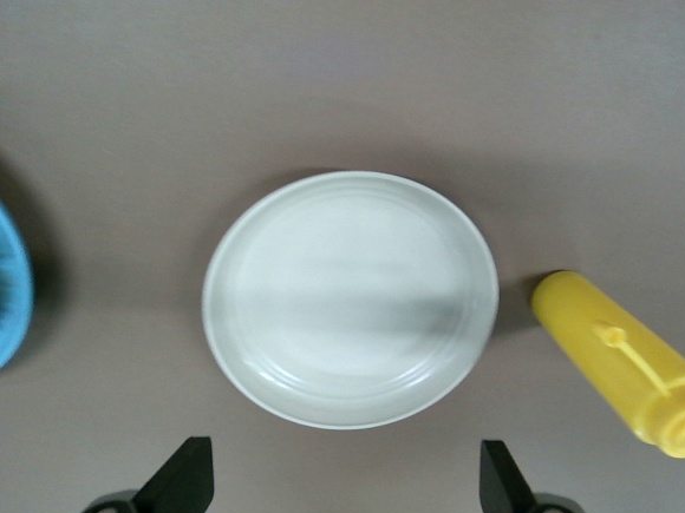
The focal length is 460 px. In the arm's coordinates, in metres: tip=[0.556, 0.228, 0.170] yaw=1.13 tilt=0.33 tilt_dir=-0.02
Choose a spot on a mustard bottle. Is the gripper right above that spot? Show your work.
Mustard bottle: pixel (673, 407)
Where the gripper would land: (328, 273)
Gap right in the picture ~ 0.166 m
Gap up in the picture ~ -0.031 m
Picture right, in the arm's axes = (cos(yaw), sin(yaw)) = (cos(1.13), sin(1.13)) = (0.427, 0.904)
Picture up, in the arm's axes = (-sin(yaw), cos(yaw)) = (-0.904, 0.427)
Move = gap right * picture right + gap up * picture up = 0.166 * (0.427, 0.904) + (-0.031) * (-0.904, 0.427) = (0.099, 0.137) m
New position = tip + move = (0.556, 0.228) + (0.099, 0.137) = (0.655, 0.365) m
Distance to move = sqrt(0.099**2 + 0.137**2) = 0.169 m
Lined up (within 0.02 m)? 0.169 >= 0.02, so no
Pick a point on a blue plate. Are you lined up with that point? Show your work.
Blue plate: pixel (17, 282)
Where the gripper would land: (328, 273)
Gap right in the picture ~ -0.191 m
Gap up in the picture ~ 0.012 m
Picture right, in the arm's axes = (cos(yaw), sin(yaw)) = (cos(1.13), sin(1.13)) = (0.427, 0.904)
Picture up, in the arm's axes = (-sin(yaw), cos(yaw)) = (-0.904, 0.427)
Move = gap right * picture right + gap up * picture up = -0.191 * (0.427, 0.904) + 0.012 * (-0.904, 0.427) = (-0.092, -0.168) m
New position = tip + move = (0.556, 0.228) + (-0.092, -0.168) = (0.464, 0.060) m
Distance to move = sqrt((-0.092)**2 + (-0.168)**2) = 0.192 m
Lined up (within 0.02 m)? 0.192 >= 0.02, so no
